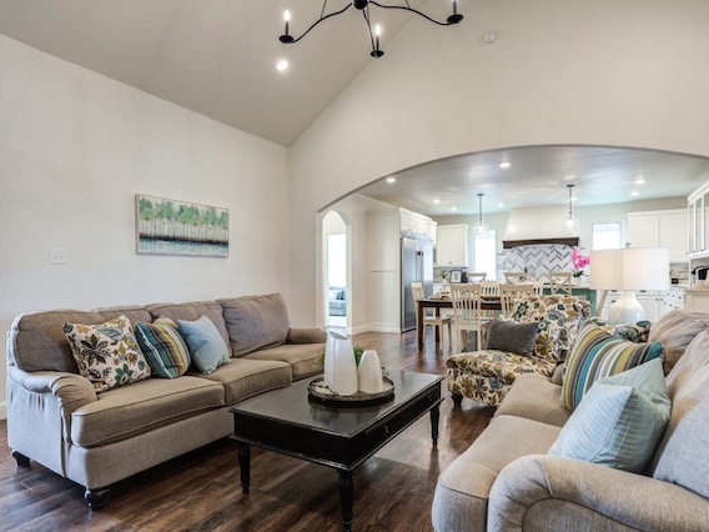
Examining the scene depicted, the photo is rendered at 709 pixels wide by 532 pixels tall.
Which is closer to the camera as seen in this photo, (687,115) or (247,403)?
(247,403)

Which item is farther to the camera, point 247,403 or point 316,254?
point 316,254

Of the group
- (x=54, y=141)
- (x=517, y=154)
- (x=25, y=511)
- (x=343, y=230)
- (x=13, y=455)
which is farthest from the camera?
(x=343, y=230)

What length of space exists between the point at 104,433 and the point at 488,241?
947 centimetres

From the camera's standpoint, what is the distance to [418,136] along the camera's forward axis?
4711 mm

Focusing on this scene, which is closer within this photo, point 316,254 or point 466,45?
point 466,45

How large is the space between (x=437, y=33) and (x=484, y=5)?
0.51 meters

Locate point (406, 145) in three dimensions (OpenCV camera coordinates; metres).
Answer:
(0.57, -1.34, 4.79)

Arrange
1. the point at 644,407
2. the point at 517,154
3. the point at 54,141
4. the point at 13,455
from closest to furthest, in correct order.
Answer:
the point at 644,407 → the point at 13,455 → the point at 54,141 → the point at 517,154

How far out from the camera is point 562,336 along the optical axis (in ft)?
11.2

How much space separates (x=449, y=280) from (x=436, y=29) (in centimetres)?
585

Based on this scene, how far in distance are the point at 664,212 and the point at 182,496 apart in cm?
885

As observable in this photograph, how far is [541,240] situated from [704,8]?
18.4 feet

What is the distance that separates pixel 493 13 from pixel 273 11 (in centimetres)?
218

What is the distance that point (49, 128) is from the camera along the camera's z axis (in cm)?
334

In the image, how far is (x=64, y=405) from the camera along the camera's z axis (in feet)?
6.87

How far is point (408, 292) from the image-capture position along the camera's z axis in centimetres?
810

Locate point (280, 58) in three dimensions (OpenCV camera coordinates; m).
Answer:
(-0.75, -2.09, 4.30)

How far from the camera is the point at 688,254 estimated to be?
6881 mm

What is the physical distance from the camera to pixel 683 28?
3753 mm

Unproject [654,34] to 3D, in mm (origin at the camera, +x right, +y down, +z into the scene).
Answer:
(2617, -2021, 3828)

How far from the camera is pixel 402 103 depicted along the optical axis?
4803mm

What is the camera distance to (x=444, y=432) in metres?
3.06
